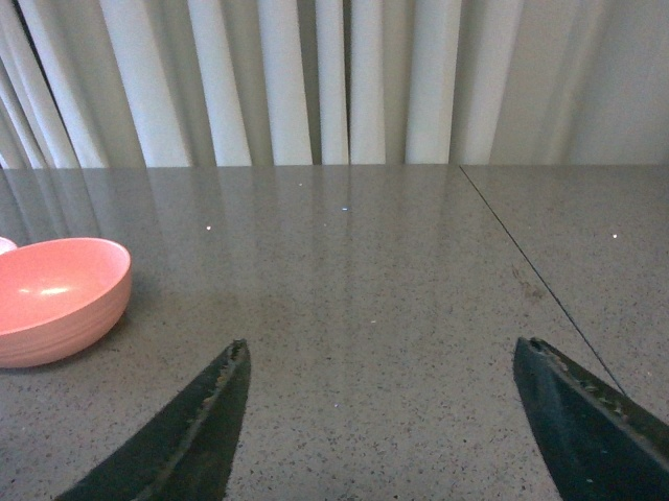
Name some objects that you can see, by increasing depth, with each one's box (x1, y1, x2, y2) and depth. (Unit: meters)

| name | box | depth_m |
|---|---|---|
| pink bowl | [0, 238, 132, 367] | 0.373 |
| pink bowl | [0, 237, 17, 254] | 0.437 |
| white curtain | [0, 0, 669, 168] | 0.668 |

